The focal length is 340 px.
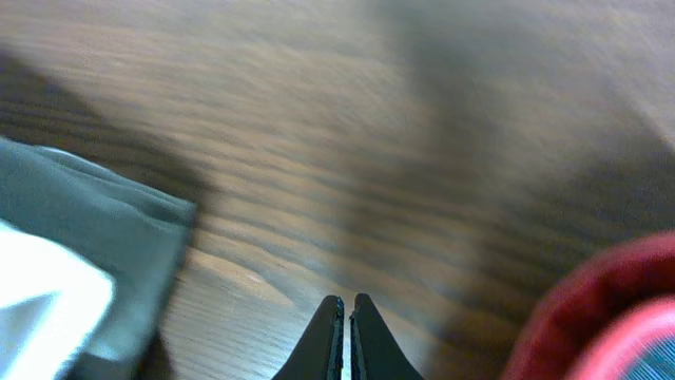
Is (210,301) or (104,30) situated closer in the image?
(210,301)

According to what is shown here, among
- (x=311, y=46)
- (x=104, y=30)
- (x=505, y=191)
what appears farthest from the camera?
(x=104, y=30)

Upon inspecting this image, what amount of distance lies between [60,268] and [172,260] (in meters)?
0.059

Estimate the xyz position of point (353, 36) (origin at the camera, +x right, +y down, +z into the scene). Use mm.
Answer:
(8, -89, 198)

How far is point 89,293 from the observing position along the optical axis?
0.121 metres

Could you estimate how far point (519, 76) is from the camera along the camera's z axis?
0.180 meters

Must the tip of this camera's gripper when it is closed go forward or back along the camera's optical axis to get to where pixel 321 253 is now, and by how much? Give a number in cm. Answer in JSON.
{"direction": "forward", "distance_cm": 7.9}

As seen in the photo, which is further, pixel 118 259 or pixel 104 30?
pixel 104 30

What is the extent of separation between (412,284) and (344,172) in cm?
6.6

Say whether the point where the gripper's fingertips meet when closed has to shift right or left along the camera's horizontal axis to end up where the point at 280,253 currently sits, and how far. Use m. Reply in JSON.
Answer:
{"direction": "left", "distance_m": 0.030}

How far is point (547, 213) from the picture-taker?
165 millimetres

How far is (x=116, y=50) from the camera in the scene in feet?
0.715

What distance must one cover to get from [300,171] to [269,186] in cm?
1.8

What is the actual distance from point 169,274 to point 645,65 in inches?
10.45

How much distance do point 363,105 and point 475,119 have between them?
5.9 centimetres

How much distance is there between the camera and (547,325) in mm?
143

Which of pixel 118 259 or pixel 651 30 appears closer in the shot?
pixel 118 259

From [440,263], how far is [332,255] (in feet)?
0.174

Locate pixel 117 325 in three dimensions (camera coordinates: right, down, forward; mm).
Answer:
(-99, 60, 151)

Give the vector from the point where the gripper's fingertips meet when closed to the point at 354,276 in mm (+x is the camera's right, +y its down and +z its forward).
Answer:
(8, 9, 75)

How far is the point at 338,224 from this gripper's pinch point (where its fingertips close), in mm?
83

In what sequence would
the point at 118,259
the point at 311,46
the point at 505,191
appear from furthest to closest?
the point at 311,46 > the point at 505,191 > the point at 118,259

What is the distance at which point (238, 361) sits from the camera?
0.169 meters

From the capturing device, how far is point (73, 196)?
0.149m

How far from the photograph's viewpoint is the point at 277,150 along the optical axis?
18.9 cm

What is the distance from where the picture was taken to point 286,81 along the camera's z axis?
0.197m

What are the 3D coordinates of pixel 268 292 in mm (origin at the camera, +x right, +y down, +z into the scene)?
(-37, 52, 174)
